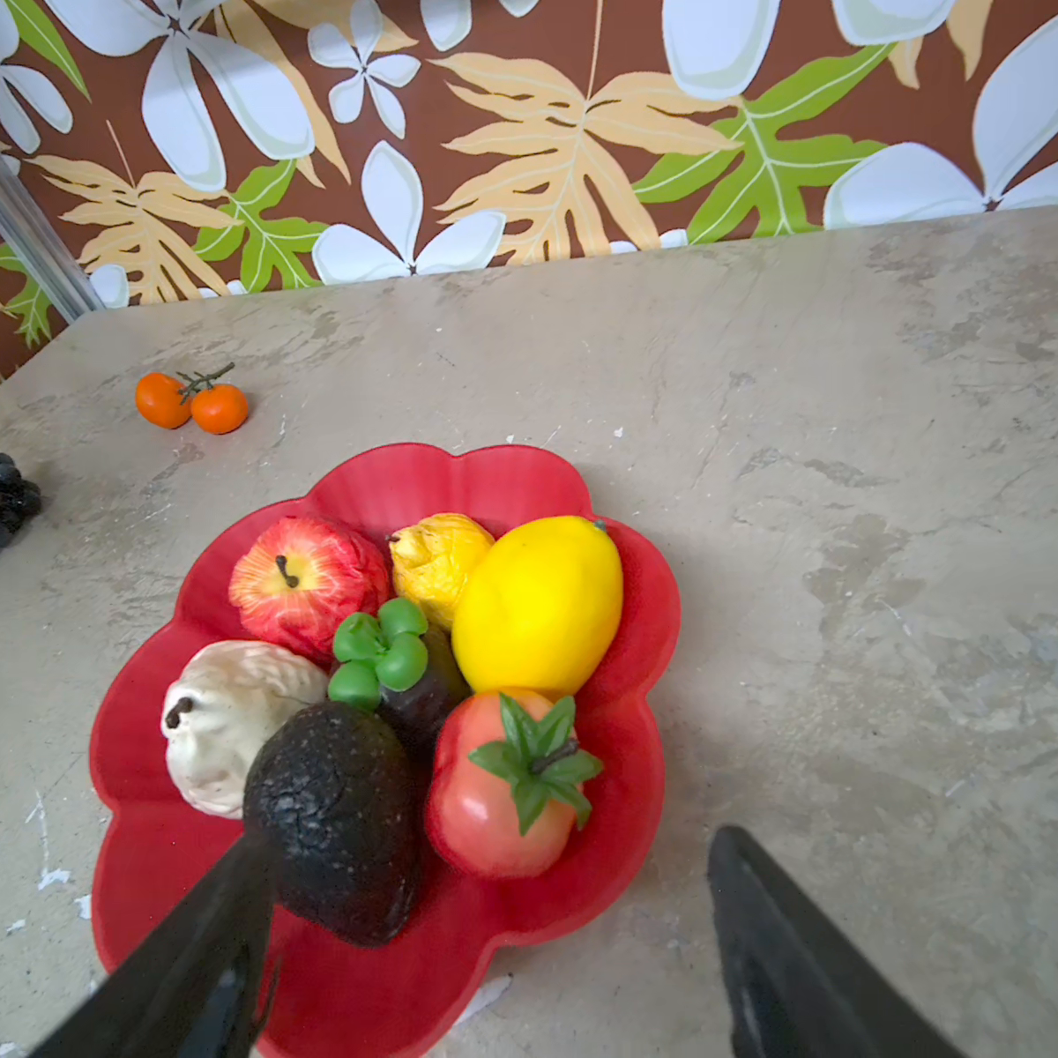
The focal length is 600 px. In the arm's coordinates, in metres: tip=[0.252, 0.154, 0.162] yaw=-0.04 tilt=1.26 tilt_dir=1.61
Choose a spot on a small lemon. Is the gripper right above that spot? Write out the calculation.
Small lemon: pixel (437, 554)
Going straight down, the gripper lands at: (592, 1015)
Offset right in the picture ≈ -0.044 m
Offset up in the picture ≈ 0.155 m
Picture right, in the arm's axes = (cos(yaw), sin(yaw)) = (cos(-0.04), sin(-0.04)) = (0.999, -0.040)
Picture up, in the arm's axes = (-sin(yaw), cos(yaw)) = (0.040, 0.999)
Move = offset right × picture right + offset up × picture up = -0.044 × (0.999, -0.040) + 0.155 × (0.040, 0.999) = (-0.038, 0.157) m
Target = tip + move = (0.252, 0.154) + (-0.038, 0.157) = (0.214, 0.311) m
Distance to move = √((-0.038)² + 0.157²) = 0.162 m
Lined up (within 0.02 m)? 0.162 ≥ 0.02, so no
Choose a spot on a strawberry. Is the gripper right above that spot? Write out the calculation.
Strawberry: pixel (466, 805)
Going straight down, the gripper lands at: (592, 1015)
Offset right in the picture ≈ -0.026 m
Offset up in the picture ≈ 0.043 m
Picture right, in the arm's axes = (cos(yaw), sin(yaw)) = (cos(-0.04), sin(-0.04)) = (0.999, -0.040)
Picture up, in the arm's axes = (-sin(yaw), cos(yaw)) = (0.040, 0.999)
Move = offset right × picture right + offset up × picture up = -0.026 × (0.999, -0.040) + 0.043 × (0.040, 0.999) = (-0.024, 0.044) m
Target = tip + move = (0.252, 0.154) + (-0.024, 0.044) = (0.228, 0.198) m
Distance to move = √((-0.024)² + 0.044²) = 0.050 m
Lined up (within 0.02 m)? 0.050 ≥ 0.02, so no
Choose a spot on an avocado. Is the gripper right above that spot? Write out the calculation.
Avocado: pixel (339, 825)
Going straight down, the gripper lands at: (592, 1015)
Offset right in the picture ≈ -0.065 m
Offset up in the picture ≈ 0.037 m
Picture right, in the arm's axes = (cos(yaw), sin(yaw)) = (cos(-0.04), sin(-0.04)) = (0.999, -0.040)
Picture up, in the arm's axes = (-sin(yaw), cos(yaw)) = (0.040, 0.999)
Move = offset right × picture right + offset up × picture up = -0.065 × (0.999, -0.040) + 0.037 × (0.040, 0.999) = (-0.063, 0.040) m
Target = tip + move = (0.252, 0.154) + (-0.063, 0.040) = (0.189, 0.194) m
Distance to move = √((-0.063)² + 0.040²) = 0.075 m
Lined up (within 0.02 m)? 0.075 ≥ 0.02, so no
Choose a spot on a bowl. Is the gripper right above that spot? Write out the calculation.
Bowl: pixel (466, 477)
Going straight down, the gripper lands at: (592, 1015)
Offset right in the picture ≈ -0.034 m
Offset up in the picture ≈ 0.213 m
Picture right, in the arm's axes = (cos(yaw), sin(yaw)) = (cos(-0.04), sin(-0.04)) = (0.999, -0.040)
Picture up, in the arm's axes = (-sin(yaw), cos(yaw)) = (0.040, 0.999)
Move = offset right × picture right + offset up × picture up = -0.034 × (0.999, -0.040) + 0.213 × (0.040, 0.999) = (-0.025, 0.214) m
Target = tip + move = (0.252, 0.154) + (-0.025, 0.214) = (0.227, 0.368) m
Distance to move = √((-0.025)² + 0.214²) = 0.215 m
Lined up (within 0.02 m)? 0.215 ≥ 0.02, so no
